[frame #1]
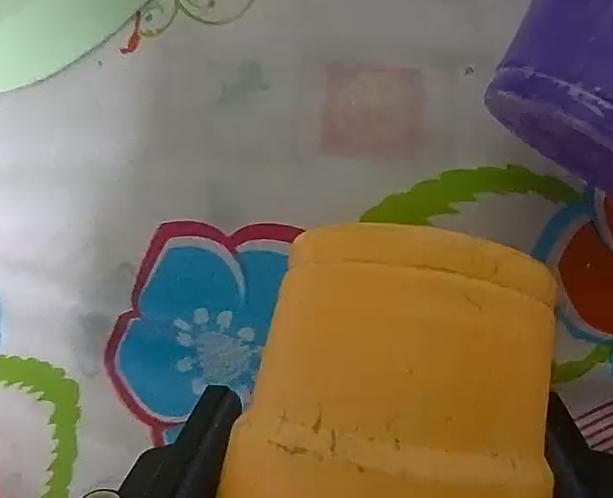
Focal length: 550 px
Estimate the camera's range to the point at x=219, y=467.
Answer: It's roughly 91 mm from the lens.
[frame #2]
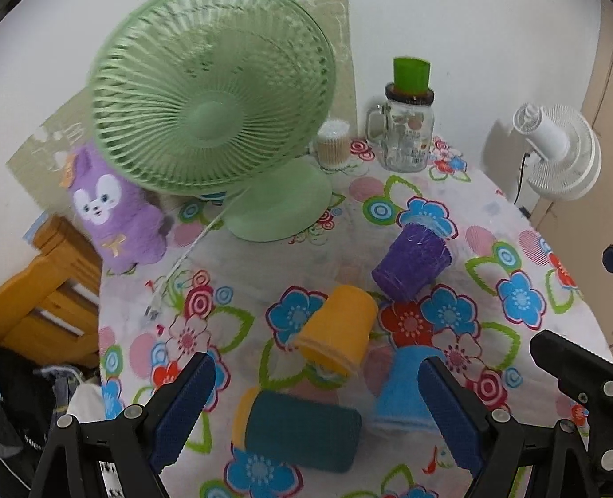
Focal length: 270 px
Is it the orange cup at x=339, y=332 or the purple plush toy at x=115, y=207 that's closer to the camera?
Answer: Going with the orange cup.
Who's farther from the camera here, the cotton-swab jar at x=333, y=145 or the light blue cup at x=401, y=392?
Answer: Farther: the cotton-swab jar
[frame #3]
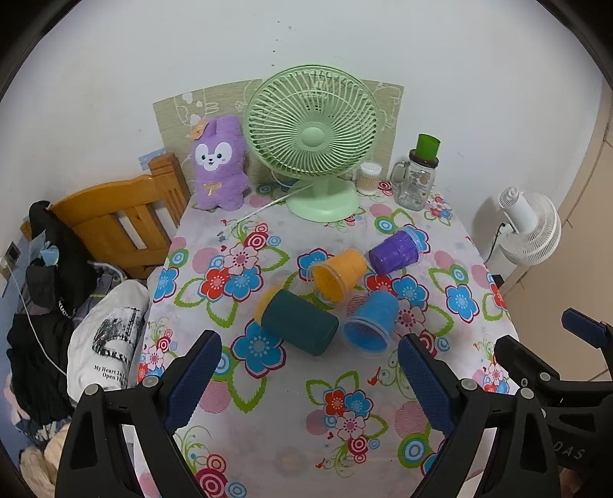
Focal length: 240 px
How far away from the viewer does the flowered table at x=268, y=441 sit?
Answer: 254 mm, roughly.
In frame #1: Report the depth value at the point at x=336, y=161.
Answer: The point at x=336, y=161 sits about 150 mm away.
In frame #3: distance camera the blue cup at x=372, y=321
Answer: It's 288 mm away.
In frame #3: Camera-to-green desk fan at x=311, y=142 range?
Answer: Estimated at 322 mm.
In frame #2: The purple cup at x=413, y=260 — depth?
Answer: Close to 264 mm.
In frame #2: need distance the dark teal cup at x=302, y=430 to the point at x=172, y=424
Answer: About 159 mm.
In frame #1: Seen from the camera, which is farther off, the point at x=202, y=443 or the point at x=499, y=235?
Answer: I think the point at x=499, y=235.
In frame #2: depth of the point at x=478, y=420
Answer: The camera is 60 mm from the point at x=478, y=420.
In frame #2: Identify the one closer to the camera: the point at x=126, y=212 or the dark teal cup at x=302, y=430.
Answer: Pretty sure it's the dark teal cup at x=302, y=430.
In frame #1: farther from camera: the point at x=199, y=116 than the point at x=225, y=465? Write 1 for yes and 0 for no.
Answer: 1
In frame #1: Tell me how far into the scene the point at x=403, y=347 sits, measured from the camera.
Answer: Somewhere near 80 mm.
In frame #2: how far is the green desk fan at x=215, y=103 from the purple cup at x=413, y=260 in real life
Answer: About 231 mm.
